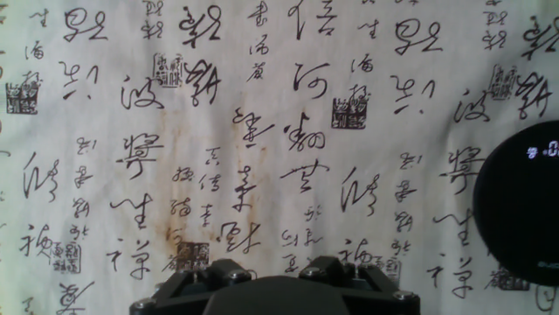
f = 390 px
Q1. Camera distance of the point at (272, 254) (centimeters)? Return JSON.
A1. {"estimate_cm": 37.4}

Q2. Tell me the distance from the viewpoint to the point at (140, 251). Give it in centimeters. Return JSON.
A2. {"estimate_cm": 37.8}

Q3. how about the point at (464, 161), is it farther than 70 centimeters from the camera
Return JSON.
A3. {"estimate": false}

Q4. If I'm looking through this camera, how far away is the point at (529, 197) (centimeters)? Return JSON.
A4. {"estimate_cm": 34.6}

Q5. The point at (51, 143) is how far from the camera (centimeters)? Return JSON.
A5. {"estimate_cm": 37.6}

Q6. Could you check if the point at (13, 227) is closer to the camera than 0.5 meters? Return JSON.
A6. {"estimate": true}

